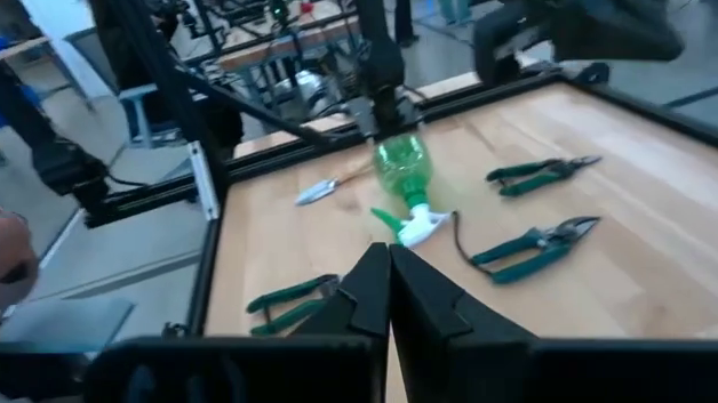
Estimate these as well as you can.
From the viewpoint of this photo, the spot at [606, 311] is 36 centimeters away.
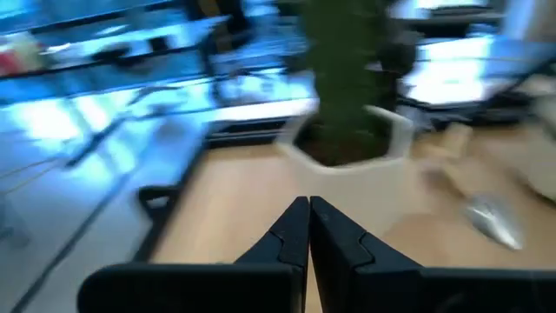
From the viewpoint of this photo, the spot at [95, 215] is 183 centimeters away.
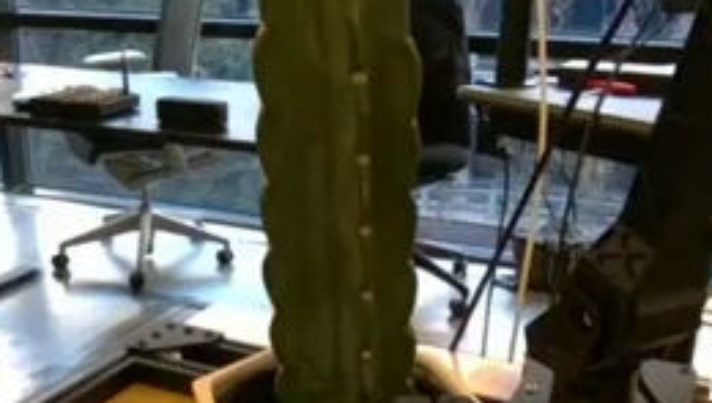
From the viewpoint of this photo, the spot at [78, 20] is 379 centimeters away.
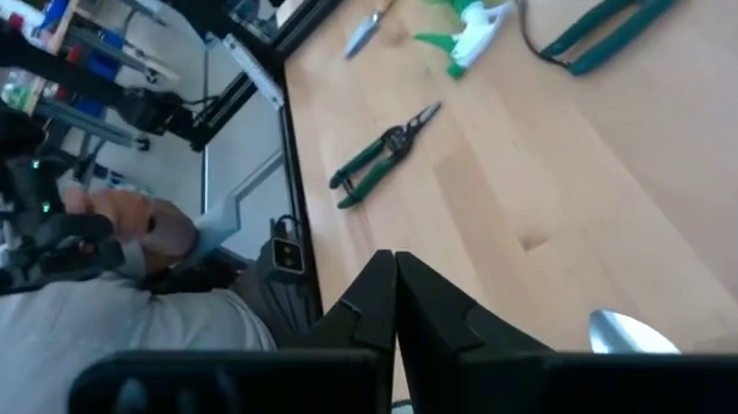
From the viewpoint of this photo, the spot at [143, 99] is 75 centimeters away.
